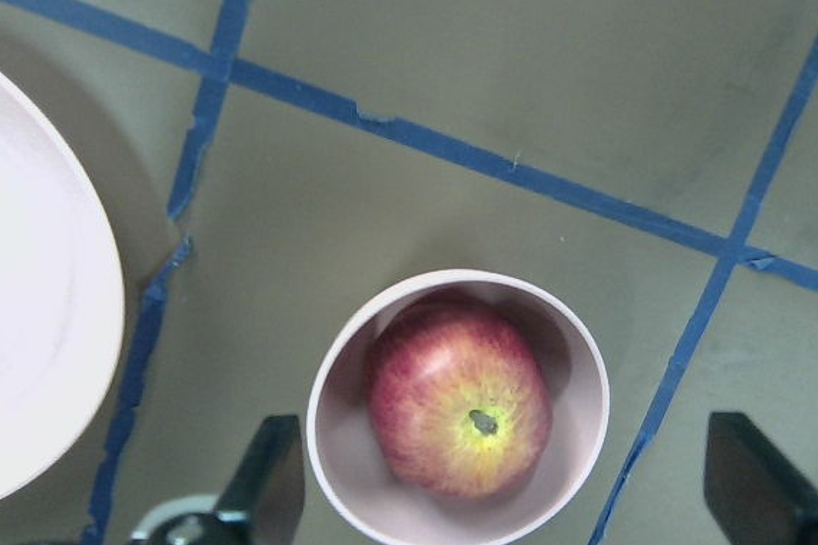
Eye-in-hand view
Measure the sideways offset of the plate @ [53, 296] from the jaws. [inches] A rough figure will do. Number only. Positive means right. -7
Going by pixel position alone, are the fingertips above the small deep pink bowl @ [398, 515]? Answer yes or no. yes
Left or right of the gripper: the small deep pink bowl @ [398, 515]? left
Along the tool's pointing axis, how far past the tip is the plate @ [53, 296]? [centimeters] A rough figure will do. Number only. 10
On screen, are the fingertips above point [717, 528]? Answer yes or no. yes
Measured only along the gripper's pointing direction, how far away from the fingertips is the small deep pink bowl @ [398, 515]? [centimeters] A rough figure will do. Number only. 10
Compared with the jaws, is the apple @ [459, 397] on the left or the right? left
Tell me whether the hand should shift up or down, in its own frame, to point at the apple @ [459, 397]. down
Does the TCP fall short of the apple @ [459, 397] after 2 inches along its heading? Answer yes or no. yes
